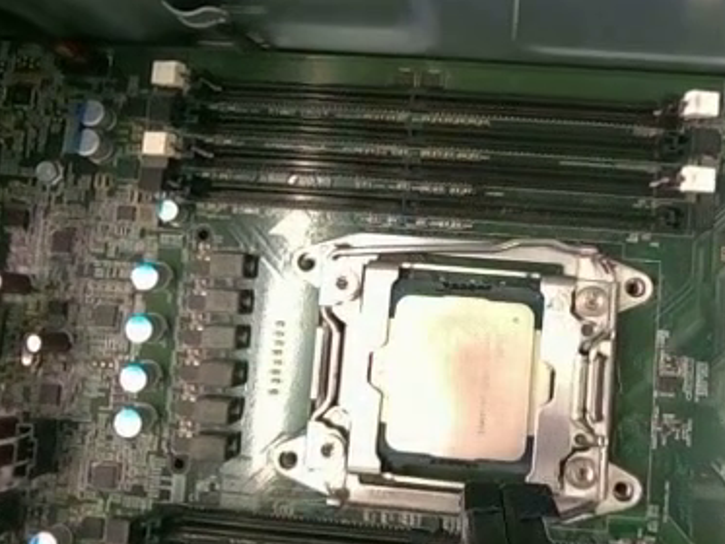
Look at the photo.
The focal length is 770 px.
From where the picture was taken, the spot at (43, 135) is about 0.249 metres away.
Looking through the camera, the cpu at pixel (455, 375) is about 0.214 metres away.
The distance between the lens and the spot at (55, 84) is 0.249 metres.
